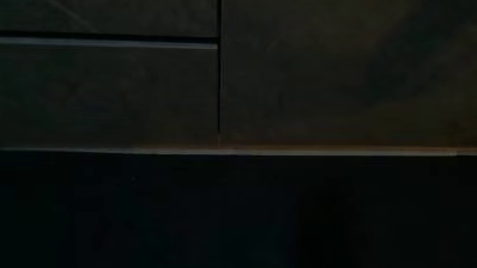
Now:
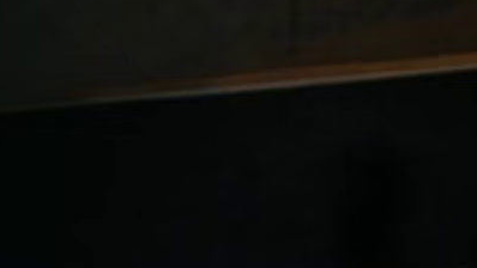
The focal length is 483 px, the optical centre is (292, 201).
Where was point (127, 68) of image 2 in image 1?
[46, 127]
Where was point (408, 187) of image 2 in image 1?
[322, 264]
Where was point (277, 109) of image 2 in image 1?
[202, 174]
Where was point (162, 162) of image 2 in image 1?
[78, 216]
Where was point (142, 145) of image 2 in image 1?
[58, 196]
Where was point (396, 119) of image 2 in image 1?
[317, 196]
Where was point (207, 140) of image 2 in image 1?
[128, 198]
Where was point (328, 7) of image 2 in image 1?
[251, 99]
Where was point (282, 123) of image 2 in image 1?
[205, 189]
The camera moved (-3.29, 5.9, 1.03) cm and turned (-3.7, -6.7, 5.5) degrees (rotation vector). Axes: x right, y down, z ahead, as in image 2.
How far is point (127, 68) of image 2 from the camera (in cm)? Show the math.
Match in image 1: (46, 127)
Lens distortion: small
With the camera's turn undone = (46, 127) rotated by (3.7, 6.7, -5.5) degrees = (104, 120)
Shift in y = 120 − 68 = 52 px
Pixels from centre = 120 − 201 = -81 px
Depth = (focal length × move down − pixels from centre × move ahead) / shift = (483 × 5.9 − (-81) × 1.03) / 52 = (2849.7 − (-83.43)) / 52 = 2933.13 / 52 = 56.4 cm
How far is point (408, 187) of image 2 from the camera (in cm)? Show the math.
Match in image 1: (322, 264)
Lens distortion: small
With the camera's turn undone = (322, 264) rotated by (3.7, 6.7, -5.5) degrees = (383, 227)
Shift in y = 227 − 187 = 40 px
Pixels from centre = 227 − 201 = 26 px
Depth = (focal length × move down − pixels from centre × move ahead) / shift = (483 × 5.9 − 26 × 1.03) / 40 = (2849.7 − 26.78) / 40 = 2822.92 / 40 = 70.6 cm
